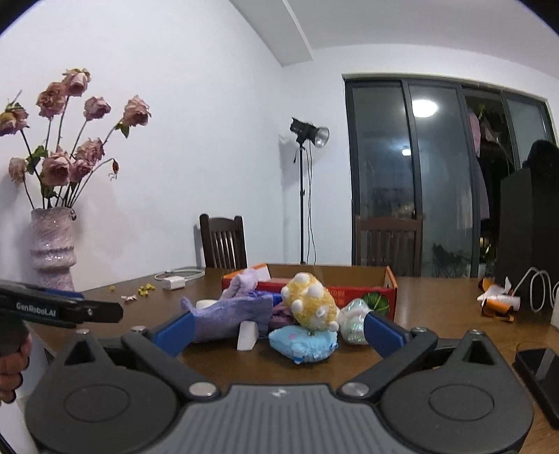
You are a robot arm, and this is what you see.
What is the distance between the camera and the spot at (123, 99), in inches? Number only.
26.2
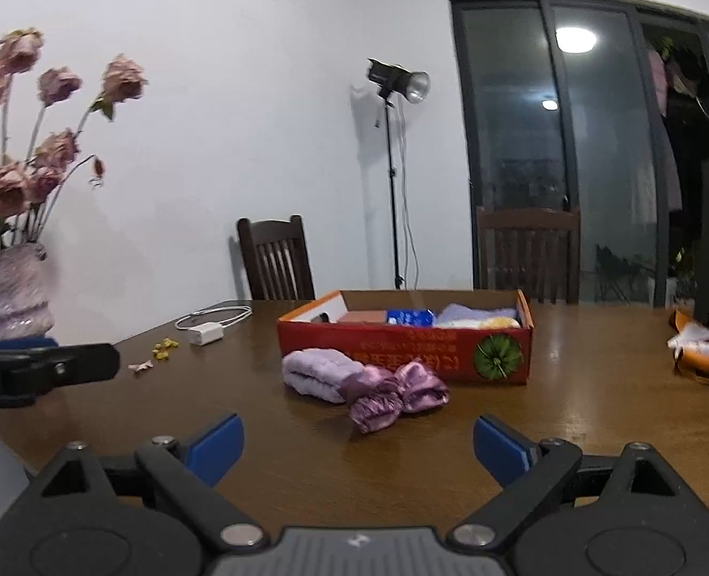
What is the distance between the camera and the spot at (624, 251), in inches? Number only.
73.8
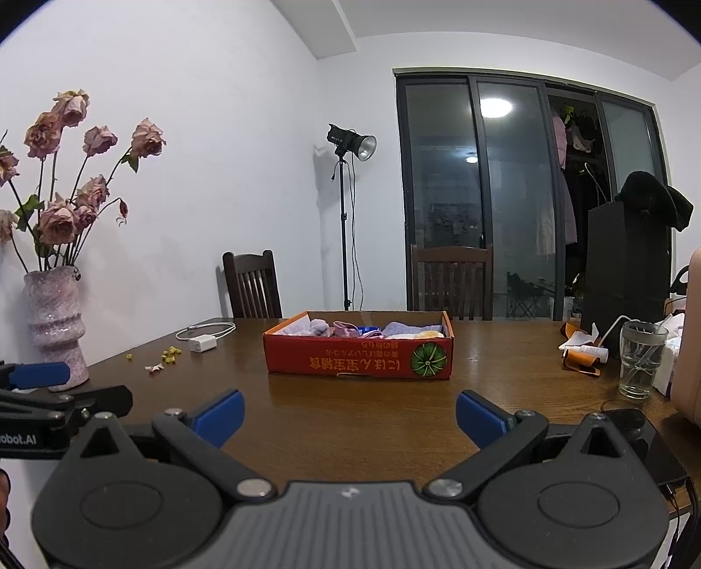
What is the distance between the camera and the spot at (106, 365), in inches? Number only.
23.4
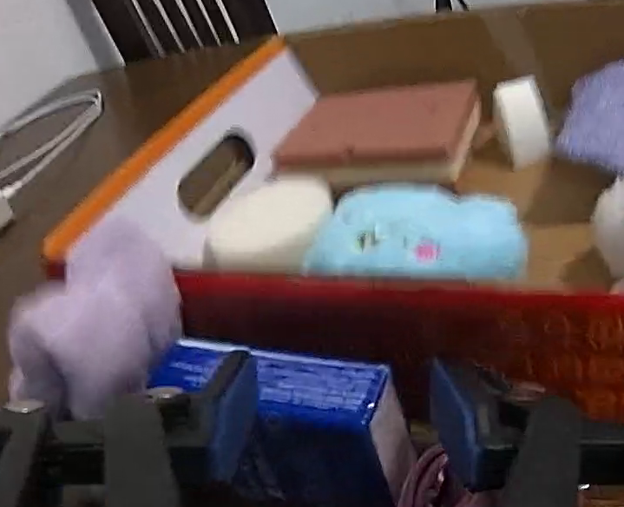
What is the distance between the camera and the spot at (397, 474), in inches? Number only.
6.7
